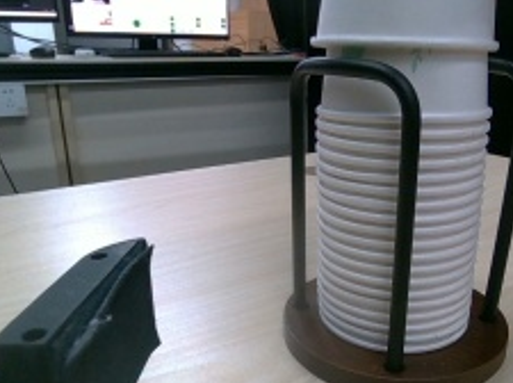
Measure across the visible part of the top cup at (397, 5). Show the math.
Physical size ≈ 6.3 cm
Opposite edges: (322, 5), (493, 5)
Size in pixels = 493 - 322 = 171 px
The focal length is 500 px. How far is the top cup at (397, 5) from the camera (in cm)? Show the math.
Distance from the camera = focal length × physical size / size in pixels = 500 × 6.3 / 171 = 18.4 cm
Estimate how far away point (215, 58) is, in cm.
164.0
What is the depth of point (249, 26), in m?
2.15
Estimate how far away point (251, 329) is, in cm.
25.0
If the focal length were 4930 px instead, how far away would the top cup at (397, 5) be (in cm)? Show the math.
Distance from the camera = focal length × physical size / size in pixels = 4930 × 6.3 / 171 = 181.6 cm
